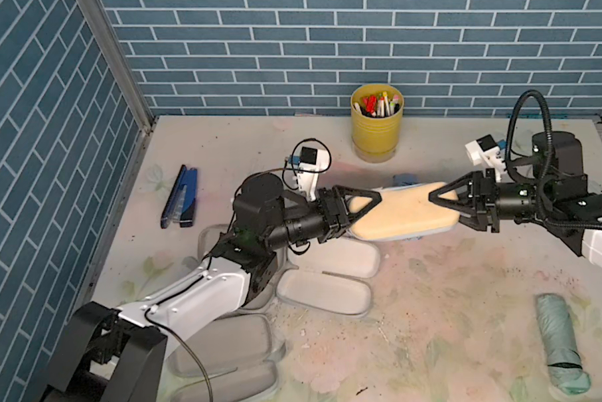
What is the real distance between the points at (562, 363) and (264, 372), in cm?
50.8
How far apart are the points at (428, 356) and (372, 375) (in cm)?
10.5
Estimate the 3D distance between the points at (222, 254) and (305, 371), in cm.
32.3
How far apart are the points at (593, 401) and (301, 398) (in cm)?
49.0
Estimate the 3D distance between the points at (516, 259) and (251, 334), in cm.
53.5
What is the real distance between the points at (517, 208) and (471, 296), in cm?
29.7
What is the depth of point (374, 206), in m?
0.761
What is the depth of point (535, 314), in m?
0.911
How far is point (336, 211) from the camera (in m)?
0.718
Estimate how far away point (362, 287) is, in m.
0.945
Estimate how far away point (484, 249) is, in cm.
99.9
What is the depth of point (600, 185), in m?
1.118
